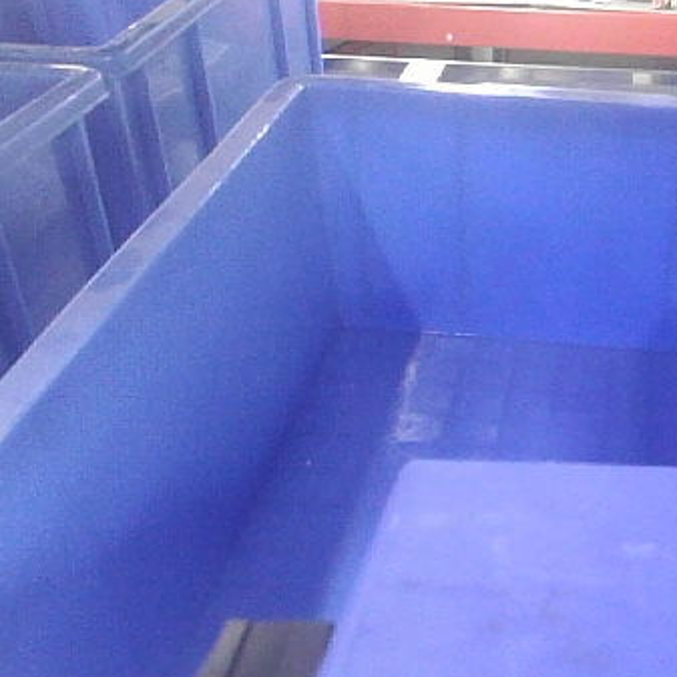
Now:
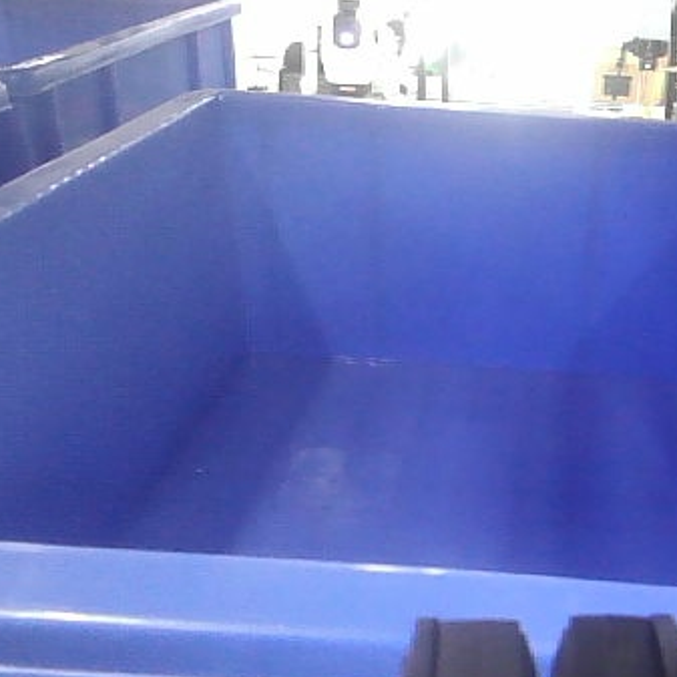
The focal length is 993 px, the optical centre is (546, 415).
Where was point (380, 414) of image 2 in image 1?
[468, 400]
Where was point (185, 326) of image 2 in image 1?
[285, 326]
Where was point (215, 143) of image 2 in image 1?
[306, 135]
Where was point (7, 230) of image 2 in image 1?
[129, 307]
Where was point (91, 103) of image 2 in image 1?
[181, 67]
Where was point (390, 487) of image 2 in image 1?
hidden
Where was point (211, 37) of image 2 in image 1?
out of view
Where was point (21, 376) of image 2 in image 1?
[148, 436]
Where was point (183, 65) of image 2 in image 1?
out of view
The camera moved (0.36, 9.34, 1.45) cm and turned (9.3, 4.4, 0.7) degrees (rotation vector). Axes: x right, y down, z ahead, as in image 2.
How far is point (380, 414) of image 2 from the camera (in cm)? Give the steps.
Same point in image 1: (468, 400)
Lens distortion: small
Without the rotation = (468, 400) rotated by (-9.3, -4.4, -0.7) degrees = (390, 564)
Parallax in y = 564 - 414 = 150 px
Pixels from centre = 564 - 415 = 149 px
Depth = (focal length · move down - pixels from centre · move ahead) / parallax = (993 · 9.34 - 149 · 1.45) / 150 = (9274.62 - 216.05) / 150 = 9058.57 / 150 = 60.4 cm
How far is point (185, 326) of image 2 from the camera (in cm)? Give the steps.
Same point in image 1: (285, 326)
Lens distortion: small
Without the rotation = (285, 326) rotated by (-9.3, -4.4, -0.7) degrees = (202, 491)
Parallax in y = 491 - 326 = 165 px
Pixels from centre = 491 - 415 = 76 px
Depth = (focal length · move down - pixels from centre · move ahead) / parallax = (993 · 9.34 - 76 · 1.45) / 165 = (9274.62 - 110.2) / 165 = 9164.42 / 165 = 55.5 cm
